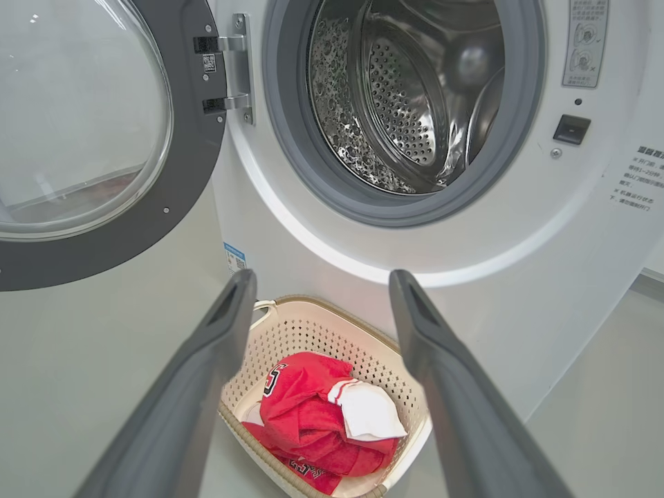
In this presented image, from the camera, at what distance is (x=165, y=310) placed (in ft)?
2.31

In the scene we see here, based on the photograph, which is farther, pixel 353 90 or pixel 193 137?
pixel 353 90

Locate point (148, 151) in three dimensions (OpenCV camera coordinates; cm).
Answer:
(-20.5, -10.9, 37.0)

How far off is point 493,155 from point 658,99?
11.9 cm

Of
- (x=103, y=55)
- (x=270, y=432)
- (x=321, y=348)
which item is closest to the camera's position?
(x=103, y=55)

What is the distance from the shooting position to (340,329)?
1.791 feet

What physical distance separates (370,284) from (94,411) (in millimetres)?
494

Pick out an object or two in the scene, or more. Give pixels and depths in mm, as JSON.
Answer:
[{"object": "perforated steel drum", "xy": [407, 104], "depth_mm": 795}, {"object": "grey gasket", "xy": [288, 138], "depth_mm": 488}, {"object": "metal hinge", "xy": [240, 72], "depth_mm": 479}]

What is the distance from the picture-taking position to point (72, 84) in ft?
1.03

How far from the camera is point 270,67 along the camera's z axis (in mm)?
453

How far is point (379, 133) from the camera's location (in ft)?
2.72

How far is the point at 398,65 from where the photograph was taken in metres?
0.77

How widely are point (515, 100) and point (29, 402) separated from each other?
0.79 metres

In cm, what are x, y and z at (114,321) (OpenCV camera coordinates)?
(-45.6, 15.0, 66.4)

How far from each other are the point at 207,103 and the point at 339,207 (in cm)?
22.5

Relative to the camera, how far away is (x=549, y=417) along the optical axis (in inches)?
22.86

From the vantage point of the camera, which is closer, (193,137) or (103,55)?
(103,55)

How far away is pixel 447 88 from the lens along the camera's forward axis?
0.74 meters
